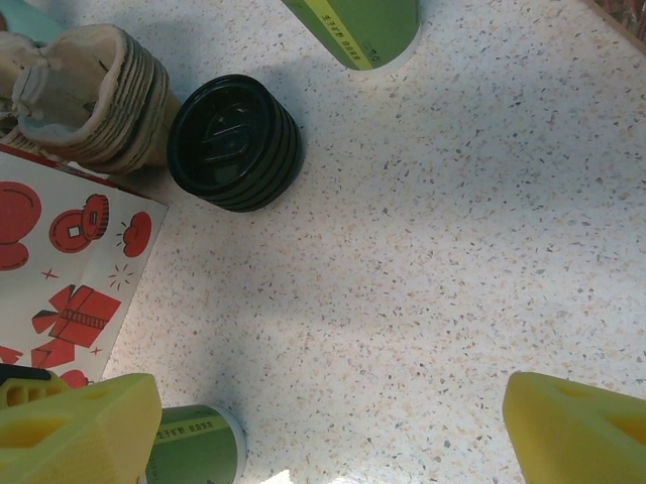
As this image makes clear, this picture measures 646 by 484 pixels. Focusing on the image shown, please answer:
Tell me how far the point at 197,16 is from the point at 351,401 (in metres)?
0.391

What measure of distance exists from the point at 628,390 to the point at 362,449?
0.144 metres

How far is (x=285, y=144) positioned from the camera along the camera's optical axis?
10.49 inches

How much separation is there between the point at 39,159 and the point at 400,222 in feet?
0.820

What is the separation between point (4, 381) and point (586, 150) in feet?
1.041

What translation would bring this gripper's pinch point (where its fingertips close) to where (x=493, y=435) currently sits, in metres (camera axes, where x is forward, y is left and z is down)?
(0.117, -0.089, 0.067)

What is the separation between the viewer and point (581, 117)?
220mm

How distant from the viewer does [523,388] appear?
0.276 ft

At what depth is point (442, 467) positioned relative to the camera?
218 millimetres

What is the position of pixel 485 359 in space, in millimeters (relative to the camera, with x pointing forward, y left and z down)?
(219, -89, 63)

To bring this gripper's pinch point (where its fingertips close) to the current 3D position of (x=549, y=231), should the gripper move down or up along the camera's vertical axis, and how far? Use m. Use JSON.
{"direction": "up", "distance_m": 0.043}

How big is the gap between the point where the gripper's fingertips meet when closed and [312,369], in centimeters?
18.0

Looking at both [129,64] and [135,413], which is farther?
[129,64]

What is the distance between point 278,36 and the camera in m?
0.339

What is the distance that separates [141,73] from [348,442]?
0.997 feet

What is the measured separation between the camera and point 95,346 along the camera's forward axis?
346mm

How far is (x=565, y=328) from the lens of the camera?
204 mm

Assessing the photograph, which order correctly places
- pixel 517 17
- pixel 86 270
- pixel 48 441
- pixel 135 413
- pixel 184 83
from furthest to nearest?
pixel 184 83 > pixel 86 270 > pixel 517 17 > pixel 135 413 > pixel 48 441

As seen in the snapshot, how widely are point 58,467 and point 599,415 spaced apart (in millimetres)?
89

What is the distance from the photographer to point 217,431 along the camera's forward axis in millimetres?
257

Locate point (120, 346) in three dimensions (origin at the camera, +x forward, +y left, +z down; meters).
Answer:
(0.355, 0.185, 0.091)

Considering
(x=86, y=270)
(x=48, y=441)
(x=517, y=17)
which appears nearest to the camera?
(x=48, y=441)

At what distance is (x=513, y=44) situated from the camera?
0.245m

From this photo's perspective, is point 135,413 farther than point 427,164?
No

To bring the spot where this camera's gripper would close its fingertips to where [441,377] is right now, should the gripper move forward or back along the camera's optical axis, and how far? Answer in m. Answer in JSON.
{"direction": "forward", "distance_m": 0.135}

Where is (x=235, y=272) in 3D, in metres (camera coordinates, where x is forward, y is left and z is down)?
(0.311, 0.070, 0.021)

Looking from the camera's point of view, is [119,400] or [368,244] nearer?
[119,400]
